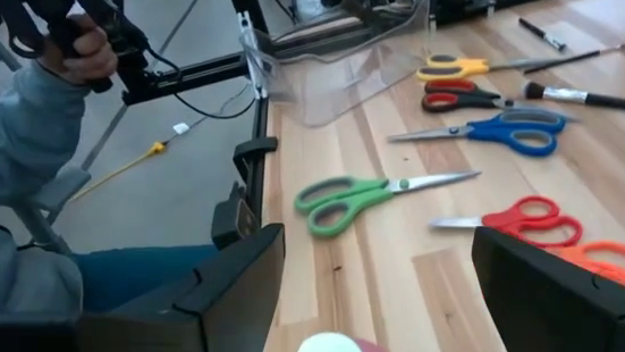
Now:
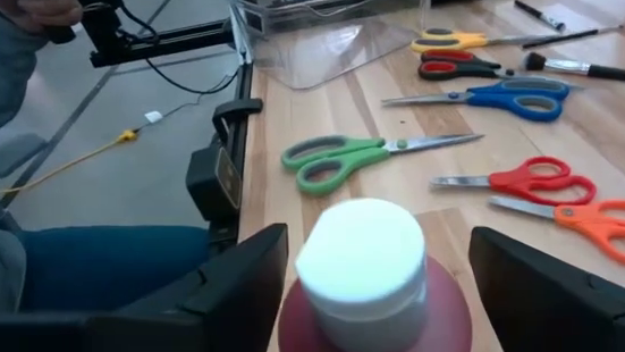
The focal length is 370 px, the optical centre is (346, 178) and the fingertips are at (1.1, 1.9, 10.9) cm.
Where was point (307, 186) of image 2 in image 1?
[317, 230]
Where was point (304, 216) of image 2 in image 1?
[316, 260]
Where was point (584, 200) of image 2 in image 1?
[571, 241]
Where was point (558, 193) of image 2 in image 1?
[547, 233]
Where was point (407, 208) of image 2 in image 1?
[406, 250]
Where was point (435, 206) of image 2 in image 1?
[431, 247]
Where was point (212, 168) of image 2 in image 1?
[233, 221]
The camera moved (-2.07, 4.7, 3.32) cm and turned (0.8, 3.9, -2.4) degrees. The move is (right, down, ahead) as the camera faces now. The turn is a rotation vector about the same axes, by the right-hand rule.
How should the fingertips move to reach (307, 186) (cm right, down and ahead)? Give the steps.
Same point in image 1: (317, 230)
Lens distortion: small
Without the rotation = (317, 230) rotated by (-0.8, -3.9, 2.4) degrees = (289, 234)
Shift in y = 234 - 186 = 48 px
Pixels from centre = 234 - 178 = 56 px
Depth = (focal length * move down - pixels from centre * move ahead) / shift = (370 * 4.7 - 56 * 3.32) / 48 = (1739 - 185.92) / 48 = 1553.08 / 48 = 32.4 cm
Right of the camera = (x - centre x) * depth / focal length = (307 - 346) * 32.4 / 370 = -3.4 cm
Down from the camera = (y - centre y) * depth / focal length = (186 - 178) * 32.4 / 370 = 0.7 cm
From the fingertips = (right, down, depth) - fingertips = (-3.4, 0.7, 32.4) - (1.1, 1.9, 10.9) = (-4.5, -1.2, 21.5) cm
Is that point where the fingertips would close? no
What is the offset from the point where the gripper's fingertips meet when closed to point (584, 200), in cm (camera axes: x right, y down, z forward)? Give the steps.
Same point in image 1: (571, 241)
Lens distortion: small
Without the rotation = (571, 241) rotated by (-0.8, -3.9, 2.4) degrees = (536, 252)
Shift in y = 252 - 200 = 52 px
Pixels from centre = 252 - 178 = 74 px
Depth = (focal length * move down - pixels from centre * move ahead) / shift = (370 * 4.7 - 74 * 3.32) / 52 = (1739 - 245.68) / 52 = 1493.32 / 52 = 28.7 cm
Right of the camera ~ 18.7 cm
Down from the camera ~ 1.7 cm
From the fingertips = (right, down, depth) - fingertips = (18.7, 1.7, 28.7) - (1.1, 1.9, 10.9) = (17.6, -0.2, 17.8) cm
Is that point where the fingertips would close? no
